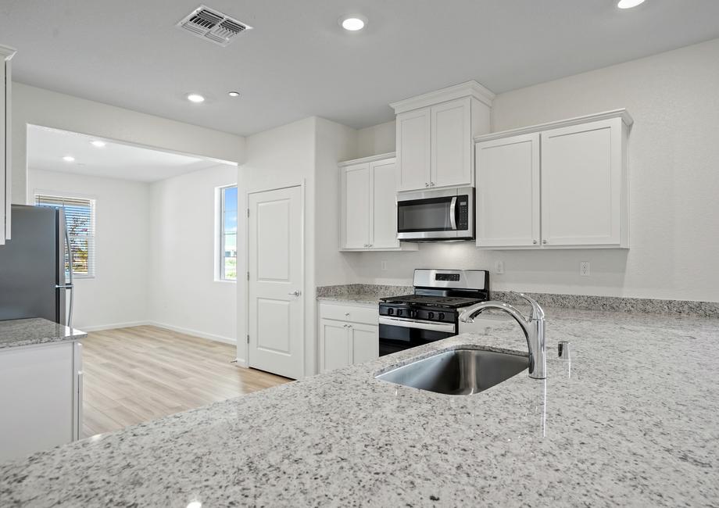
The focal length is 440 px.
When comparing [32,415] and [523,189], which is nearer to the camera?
[32,415]

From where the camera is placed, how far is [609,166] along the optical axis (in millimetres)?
2846

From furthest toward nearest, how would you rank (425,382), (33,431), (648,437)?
(33,431), (425,382), (648,437)

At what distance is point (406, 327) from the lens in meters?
3.40

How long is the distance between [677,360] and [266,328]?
3807 mm

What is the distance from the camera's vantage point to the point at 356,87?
11.5ft

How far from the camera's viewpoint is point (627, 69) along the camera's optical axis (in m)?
3.05

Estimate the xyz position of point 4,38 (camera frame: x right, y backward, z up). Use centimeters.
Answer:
(-218, -267, 132)

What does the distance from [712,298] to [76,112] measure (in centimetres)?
489

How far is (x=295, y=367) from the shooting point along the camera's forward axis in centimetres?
436

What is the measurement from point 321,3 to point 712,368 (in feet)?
7.77

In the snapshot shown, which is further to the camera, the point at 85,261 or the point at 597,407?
the point at 85,261

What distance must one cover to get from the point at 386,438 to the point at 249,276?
13.8 feet

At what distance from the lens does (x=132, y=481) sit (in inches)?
28.1

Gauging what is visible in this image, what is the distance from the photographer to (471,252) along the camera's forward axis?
3787 mm

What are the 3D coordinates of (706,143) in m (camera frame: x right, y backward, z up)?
(2.20, -2.77, 0.70)

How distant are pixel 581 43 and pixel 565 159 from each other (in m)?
0.73

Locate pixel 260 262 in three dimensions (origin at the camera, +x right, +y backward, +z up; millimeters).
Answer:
(-1074, -4738, -89)

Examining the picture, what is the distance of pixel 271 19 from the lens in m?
2.49

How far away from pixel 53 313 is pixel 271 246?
210cm

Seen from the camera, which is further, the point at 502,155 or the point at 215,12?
the point at 502,155

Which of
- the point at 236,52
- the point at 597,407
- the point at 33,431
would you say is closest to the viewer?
the point at 597,407

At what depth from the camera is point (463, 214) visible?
3.43 meters
